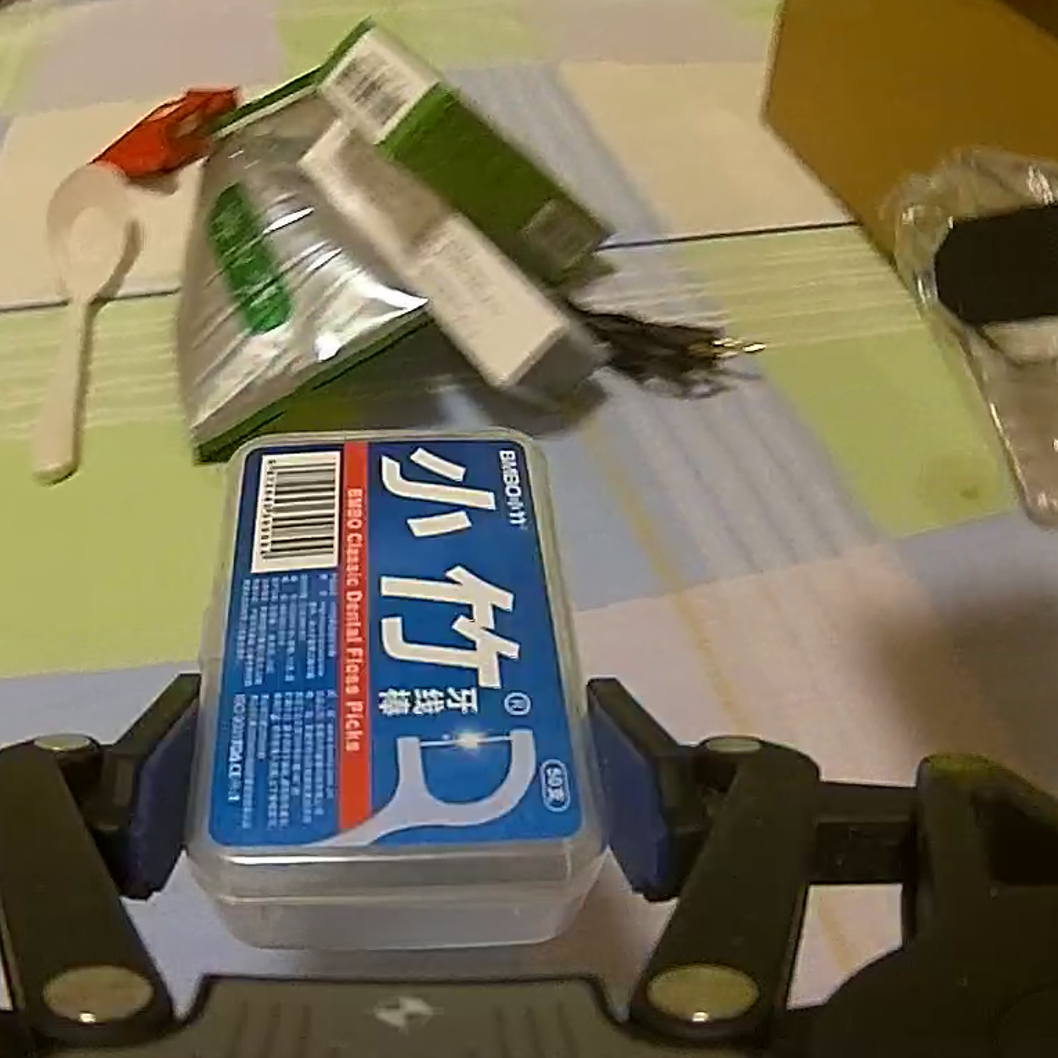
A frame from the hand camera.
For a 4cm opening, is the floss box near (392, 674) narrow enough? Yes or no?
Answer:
No.
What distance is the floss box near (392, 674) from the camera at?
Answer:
Close to 13.5cm.
